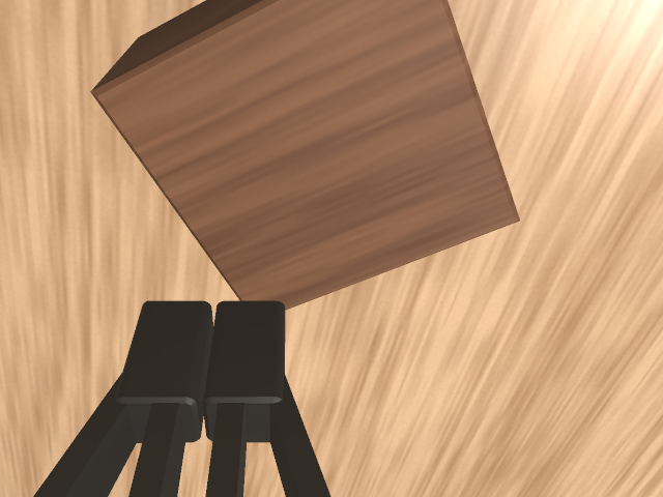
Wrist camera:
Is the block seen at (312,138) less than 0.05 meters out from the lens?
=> No
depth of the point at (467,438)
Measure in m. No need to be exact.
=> It's about 0.16 meters away.
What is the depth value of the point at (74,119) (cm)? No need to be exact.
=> Around 11 centimeters.
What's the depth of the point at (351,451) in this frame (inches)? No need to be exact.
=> I'd say 7 inches.
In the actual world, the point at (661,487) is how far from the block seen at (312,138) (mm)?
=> I'd say 168 millimeters.
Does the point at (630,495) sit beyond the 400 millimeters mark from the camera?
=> No
